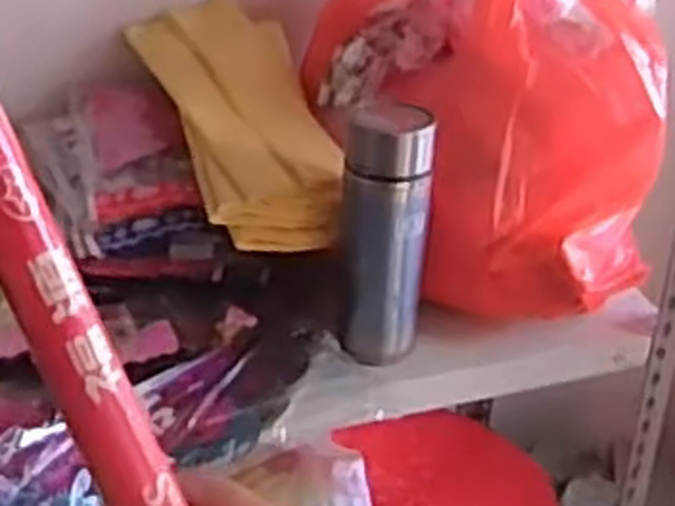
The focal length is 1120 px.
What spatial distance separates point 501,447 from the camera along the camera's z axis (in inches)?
50.64

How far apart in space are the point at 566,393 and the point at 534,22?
58.2cm

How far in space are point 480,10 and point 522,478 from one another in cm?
58.1

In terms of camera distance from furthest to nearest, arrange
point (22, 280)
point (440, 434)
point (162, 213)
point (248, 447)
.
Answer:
point (440, 434) > point (162, 213) > point (248, 447) > point (22, 280)

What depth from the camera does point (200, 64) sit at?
95.8cm

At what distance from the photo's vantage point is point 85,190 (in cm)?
89.4

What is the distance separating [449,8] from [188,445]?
0.424 metres

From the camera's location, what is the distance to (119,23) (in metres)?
1.041

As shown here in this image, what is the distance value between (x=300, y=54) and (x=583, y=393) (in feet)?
1.884

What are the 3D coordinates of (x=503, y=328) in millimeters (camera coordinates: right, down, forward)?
(129, 59, 874)

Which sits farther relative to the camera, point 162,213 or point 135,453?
point 162,213

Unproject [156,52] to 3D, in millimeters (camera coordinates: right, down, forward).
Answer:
(-160, -177, 977)

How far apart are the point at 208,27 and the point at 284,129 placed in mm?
157

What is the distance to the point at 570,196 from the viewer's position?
2.968 feet

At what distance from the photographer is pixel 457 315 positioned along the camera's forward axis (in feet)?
2.960

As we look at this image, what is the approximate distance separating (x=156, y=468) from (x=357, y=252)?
0.512 metres

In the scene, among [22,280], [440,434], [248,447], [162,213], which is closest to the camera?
[22,280]

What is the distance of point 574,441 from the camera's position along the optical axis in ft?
4.412

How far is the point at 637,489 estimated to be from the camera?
39.91 inches

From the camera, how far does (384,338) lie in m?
0.874

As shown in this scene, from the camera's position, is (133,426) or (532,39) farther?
(532,39)

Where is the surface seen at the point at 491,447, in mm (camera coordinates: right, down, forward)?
(176, 221, 1287)
